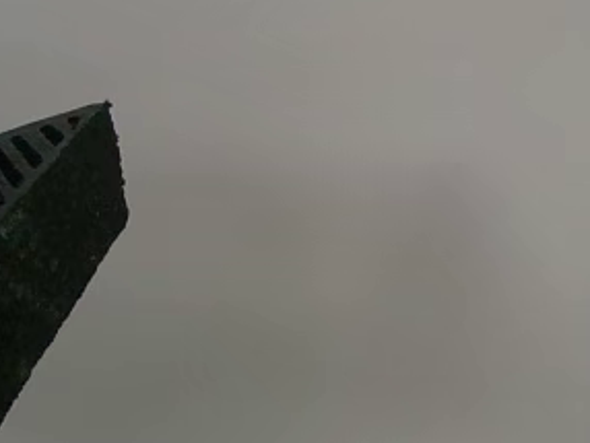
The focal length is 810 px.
### Camera-to-spot at pixel (56, 71) range?
0.399 metres

### How distant is the spot at pixel (56, 71) from the spot at pixel (250, 359)?
0.180 metres

### How far do you reckon the spot at pixel (531, 202) is from the spot at pixel (155, 392)?
0.160 metres

### Work out how far the spot at pixel (250, 359) is from the camera's viewpoint.
0.308 metres

### So how much further back is the spot at pixel (155, 392) than the spot at pixel (38, 237), then?
0.204 metres

